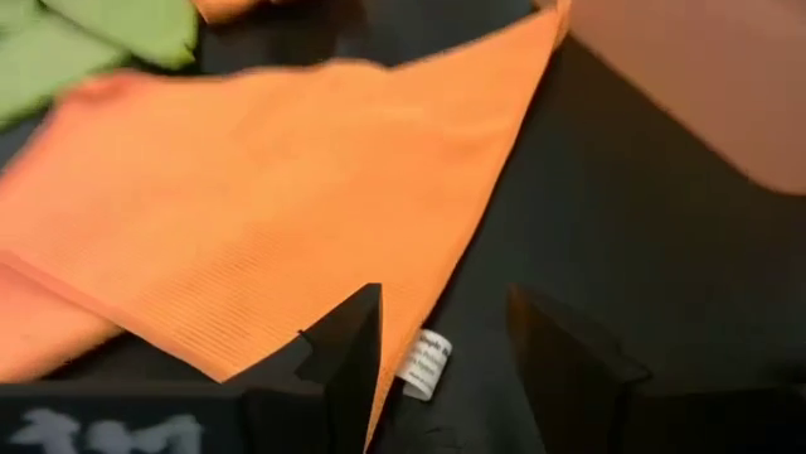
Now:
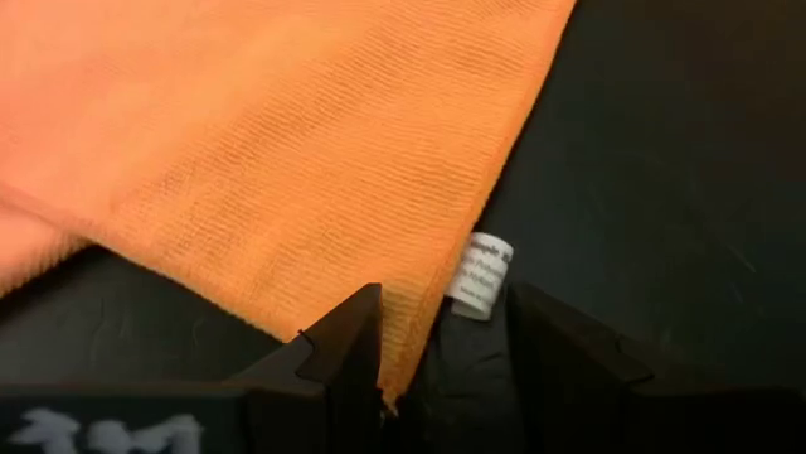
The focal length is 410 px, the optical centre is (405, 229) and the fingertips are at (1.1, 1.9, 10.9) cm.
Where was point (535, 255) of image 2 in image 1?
[471, 351]
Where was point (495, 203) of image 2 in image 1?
[441, 308]
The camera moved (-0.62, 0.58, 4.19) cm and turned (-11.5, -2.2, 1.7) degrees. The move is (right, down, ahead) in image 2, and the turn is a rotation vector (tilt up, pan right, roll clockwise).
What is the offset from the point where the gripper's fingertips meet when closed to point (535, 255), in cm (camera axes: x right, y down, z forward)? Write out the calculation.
In image 1: (471, 351)
Lens distortion: small
With the camera's turn undone = (471, 351) rotated by (11.5, 2.2, -1.7) degrees = (487, 264)
Parallax in x = 487 − 535 = -48 px
Pixels from centre = 487 − 405 = 82 px
Depth = (focal length × move right − pixels from centre × move ahead) ÷ parallax = (410 × (-0.62) − 82 × 4.19) ÷ (-48) = (-254.2 − 343.58) ÷ (-48) = -597.78 ÷ (-48) = 12.5 cm
Right of the camera = (x − centre x) × depth ÷ focal length = (535 − 405) × 12.5 ÷ 410 = 4.0 cm
Down from the camera = (y − centre y) × depth ÷ focal length = (255 − 229) × 12.5 ÷ 410 = 0.8 cm
Offset = (right, down, depth) − fingertips = (4.0, 0.8, 12.5) − (1.1, 1.9, 10.9) = (2.9, -1.1, 1.6) cm
Would closing now pinch that exact spot? no
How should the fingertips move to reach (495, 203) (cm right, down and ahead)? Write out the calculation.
In image 1: (441, 308)
Lens distortion: small
With the camera's turn undone = (441, 308) rotated by (11.5, 2.2, -1.7) degrees = (457, 224)
Parallax in x = 457 − 495 = -38 px
Pixels from centre = 457 − 405 = 52 px
Depth = (focal length × move right − pixels from centre × move ahead) ÷ parallax = (410 × (-0.62) − 52 × 4.19) ÷ (-38) = (-254.2 − 217.88) ÷ (-38) = -472.08 ÷ (-38) = 12.4 cm
Right of the camera = (x − centre x) × depth ÷ focal length = (495 − 405) × 12.4 ÷ 410 = 2.7 cm
Down from the camera = (y − centre y) × depth ÷ focal length = (203 − 229) × 12.4 ÷ 410 = -0.8 cm
Offset = (right, down, depth) − fingertips = (2.7, -0.8, 12.4) − (1.1, 1.9, 10.9) = (1.6, -2.7, 1.5) cm
Would closing now pinch that exact spot? no
